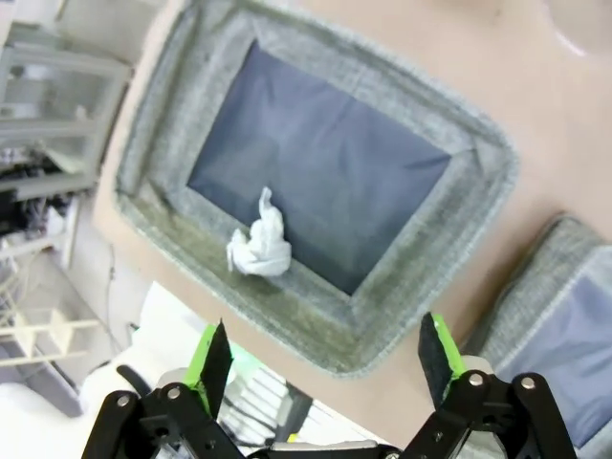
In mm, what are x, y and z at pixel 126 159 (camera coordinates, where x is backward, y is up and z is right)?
(-293, 74, -166)

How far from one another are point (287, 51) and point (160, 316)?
469 millimetres

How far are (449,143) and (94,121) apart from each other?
1.515 meters

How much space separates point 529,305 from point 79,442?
1.476 feet

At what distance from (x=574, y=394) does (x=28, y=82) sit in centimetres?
169.6

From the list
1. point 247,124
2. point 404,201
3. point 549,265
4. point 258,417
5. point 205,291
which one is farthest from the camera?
point 258,417

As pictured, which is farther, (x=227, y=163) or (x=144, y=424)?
(x=227, y=163)

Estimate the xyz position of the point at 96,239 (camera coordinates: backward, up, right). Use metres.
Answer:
(-1.671, -0.006, -1.132)

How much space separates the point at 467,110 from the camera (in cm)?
19.0

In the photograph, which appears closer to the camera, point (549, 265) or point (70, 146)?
point (549, 265)

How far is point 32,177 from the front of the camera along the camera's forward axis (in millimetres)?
1184

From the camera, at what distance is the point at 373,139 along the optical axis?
283mm

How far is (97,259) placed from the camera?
1.702 m

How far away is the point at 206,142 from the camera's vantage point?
334mm

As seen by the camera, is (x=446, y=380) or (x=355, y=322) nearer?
(x=446, y=380)

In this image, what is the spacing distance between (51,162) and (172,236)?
5.319ft

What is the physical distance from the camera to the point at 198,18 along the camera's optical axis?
250 millimetres

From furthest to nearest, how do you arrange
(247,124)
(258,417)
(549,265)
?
(258,417), (247,124), (549,265)

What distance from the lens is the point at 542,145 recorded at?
0.241m

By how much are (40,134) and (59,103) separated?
0.166 meters

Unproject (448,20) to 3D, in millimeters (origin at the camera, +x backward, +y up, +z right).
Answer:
(-242, 186, 122)

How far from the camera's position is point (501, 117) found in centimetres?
24.9

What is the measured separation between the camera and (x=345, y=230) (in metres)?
0.310
